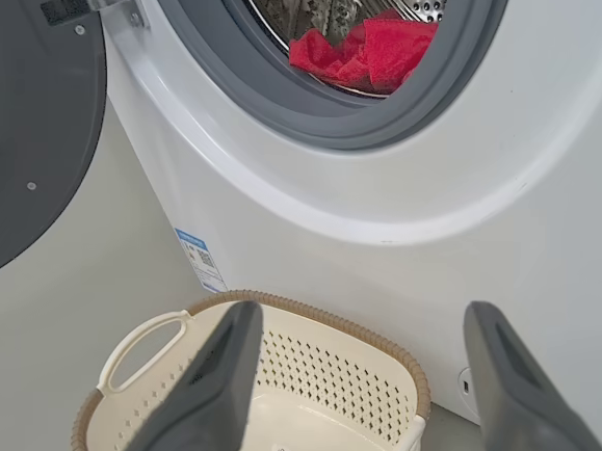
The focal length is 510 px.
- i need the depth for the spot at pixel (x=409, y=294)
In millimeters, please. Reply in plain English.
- In camera coordinates, the spot at pixel (x=409, y=294) has a depth of 412 mm.
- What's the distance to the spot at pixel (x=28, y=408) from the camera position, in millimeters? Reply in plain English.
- The spot at pixel (x=28, y=408) sits 640 mm from the camera.
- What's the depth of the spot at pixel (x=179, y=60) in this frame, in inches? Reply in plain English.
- The spot at pixel (x=179, y=60) has a depth from the camera of 18 in.
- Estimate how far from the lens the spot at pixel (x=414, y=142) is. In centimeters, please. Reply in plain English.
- The camera sees the spot at pixel (x=414, y=142) at a depth of 34 cm.
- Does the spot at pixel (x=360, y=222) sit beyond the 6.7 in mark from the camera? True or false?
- true
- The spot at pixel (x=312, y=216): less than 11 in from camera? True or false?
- false
